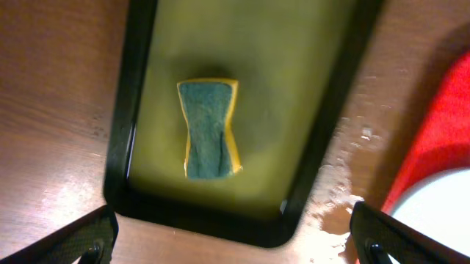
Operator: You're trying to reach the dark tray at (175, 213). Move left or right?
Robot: Left.
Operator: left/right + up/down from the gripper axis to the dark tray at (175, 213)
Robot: 0.064 m left, then 0.116 m down.
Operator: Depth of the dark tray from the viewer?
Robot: Roughly 0.253 m.
